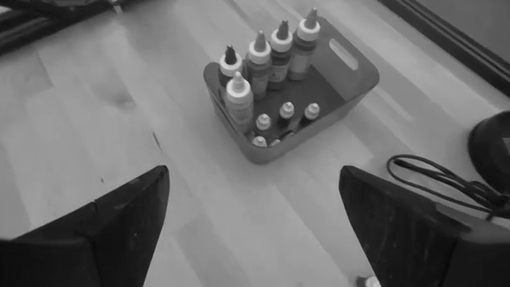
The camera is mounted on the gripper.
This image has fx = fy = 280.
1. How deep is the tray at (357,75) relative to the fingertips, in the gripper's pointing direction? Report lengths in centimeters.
29.3
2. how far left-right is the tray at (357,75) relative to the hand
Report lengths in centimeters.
right by 15.9
